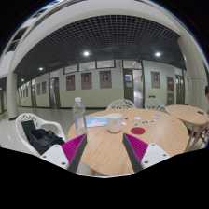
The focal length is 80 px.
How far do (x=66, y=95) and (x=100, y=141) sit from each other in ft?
15.653

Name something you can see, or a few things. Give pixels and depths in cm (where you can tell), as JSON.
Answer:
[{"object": "paper", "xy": [96, 121], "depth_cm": 63.3}, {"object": "dark bag", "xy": [39, 136], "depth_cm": 61.1}, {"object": "white cup", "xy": [115, 123], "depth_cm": 42.6}, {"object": "magenta coaster-like disc", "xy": [138, 132], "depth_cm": 43.2}, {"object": "clear plastic water bottle", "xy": [78, 114]}, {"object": "round wooden table", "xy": [105, 147], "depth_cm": 32.2}]

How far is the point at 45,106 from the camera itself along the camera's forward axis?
4900mm

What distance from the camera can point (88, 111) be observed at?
410.1 cm

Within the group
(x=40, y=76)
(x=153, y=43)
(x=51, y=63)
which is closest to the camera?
(x=153, y=43)

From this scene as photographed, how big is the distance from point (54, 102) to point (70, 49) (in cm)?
390.1

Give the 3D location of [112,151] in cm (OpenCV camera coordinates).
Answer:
(3.2, 19.5, 29.4)

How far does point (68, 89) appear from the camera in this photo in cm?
442.9

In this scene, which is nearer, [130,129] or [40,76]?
[130,129]

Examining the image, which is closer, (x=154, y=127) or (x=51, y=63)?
(x=154, y=127)

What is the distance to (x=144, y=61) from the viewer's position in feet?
11.670

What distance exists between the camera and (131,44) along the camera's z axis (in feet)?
6.726

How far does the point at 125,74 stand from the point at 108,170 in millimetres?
4259

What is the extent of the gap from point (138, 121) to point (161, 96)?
4.415 metres

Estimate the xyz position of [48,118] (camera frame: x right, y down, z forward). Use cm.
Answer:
(-267.9, 65.7, 313.7)

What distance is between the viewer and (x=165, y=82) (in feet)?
11.720

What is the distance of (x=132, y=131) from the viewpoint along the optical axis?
1.494ft

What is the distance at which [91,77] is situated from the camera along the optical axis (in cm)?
410.2
